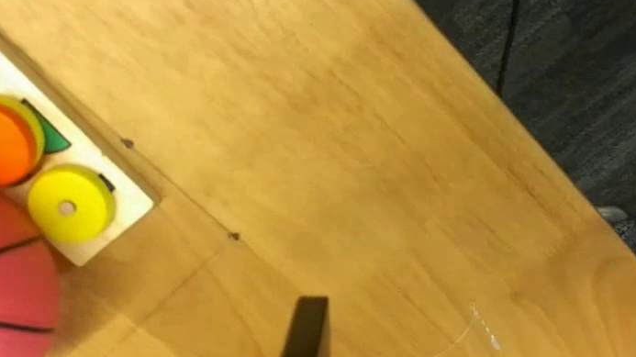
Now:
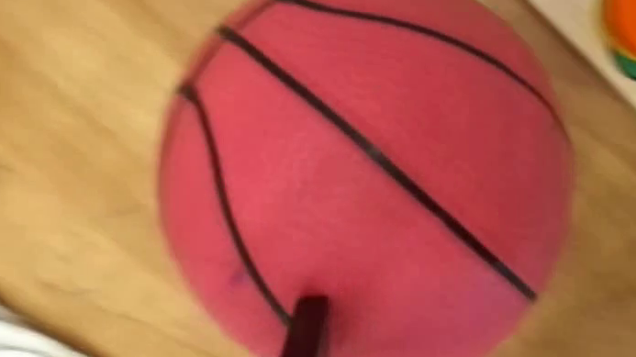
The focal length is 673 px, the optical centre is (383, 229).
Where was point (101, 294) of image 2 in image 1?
out of view
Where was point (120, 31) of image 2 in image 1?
out of view
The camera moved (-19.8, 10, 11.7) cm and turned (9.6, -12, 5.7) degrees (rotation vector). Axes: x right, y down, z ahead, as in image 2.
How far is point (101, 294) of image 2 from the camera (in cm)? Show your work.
In image 1: out of view, so can't triangulate
Depth by eye: about 28.4 cm
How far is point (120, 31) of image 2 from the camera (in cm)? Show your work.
In image 1: out of view, so can't triangulate
Depth by eye: about 25.7 cm
